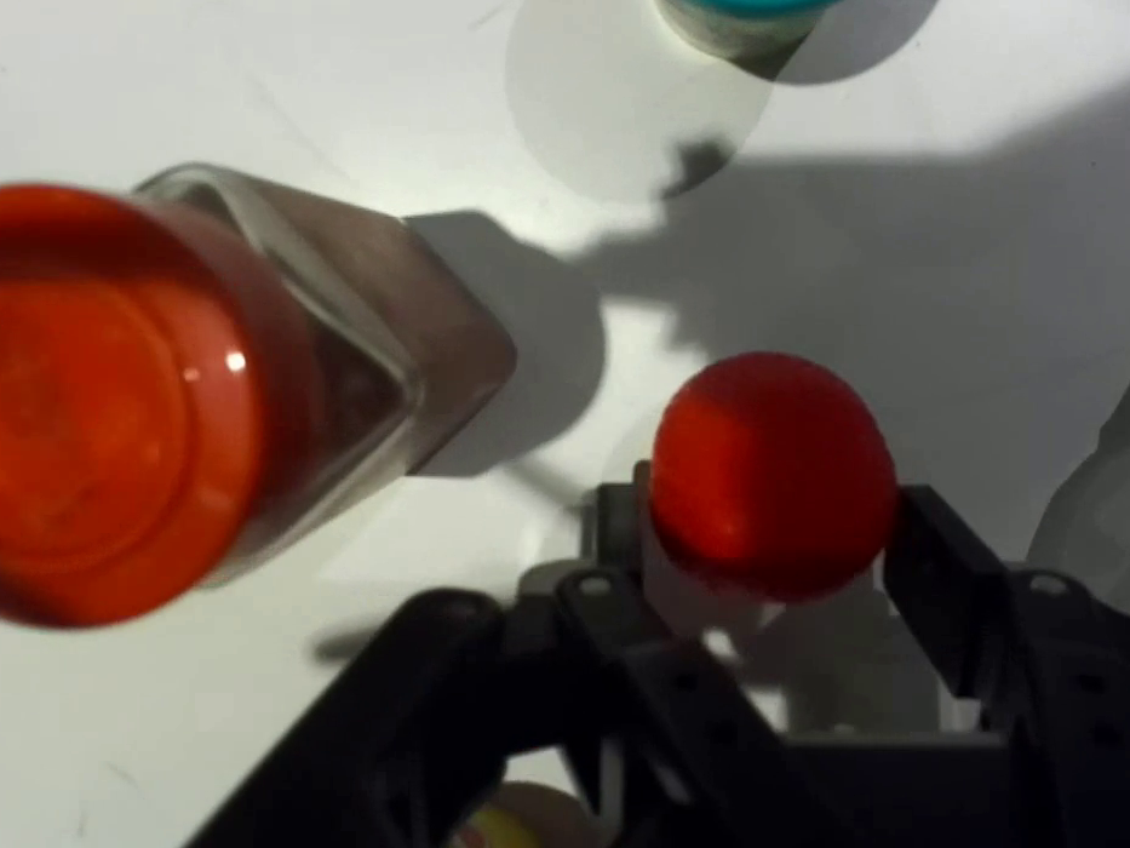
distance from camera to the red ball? Its depth is about 141 mm.
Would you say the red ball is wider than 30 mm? yes
